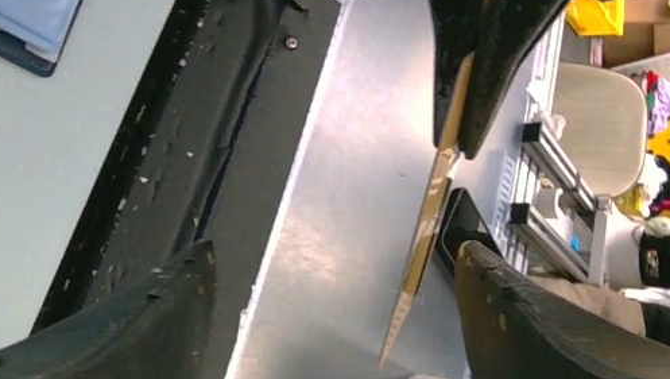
What is the depth value of the spot at (657, 256)? [centimetres] Just the number.
90.1

Estimate how far from the lens the spot at (219, 158) is. [centimetres] Just the number.
40.8

Range to the spot at (177, 35)? [centimetres] Just the number.
38.7

Give me the range from the camera to the spot at (589, 260). [centimetres] Just the number.
91.6

